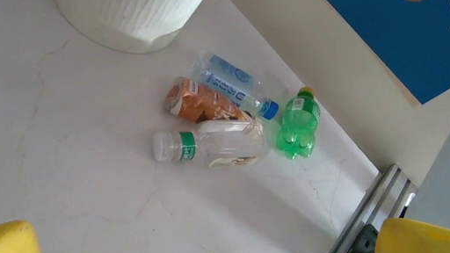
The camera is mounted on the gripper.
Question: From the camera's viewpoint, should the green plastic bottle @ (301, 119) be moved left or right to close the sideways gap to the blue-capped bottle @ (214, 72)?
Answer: left

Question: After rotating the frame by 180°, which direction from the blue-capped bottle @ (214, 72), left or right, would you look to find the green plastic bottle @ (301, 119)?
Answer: left

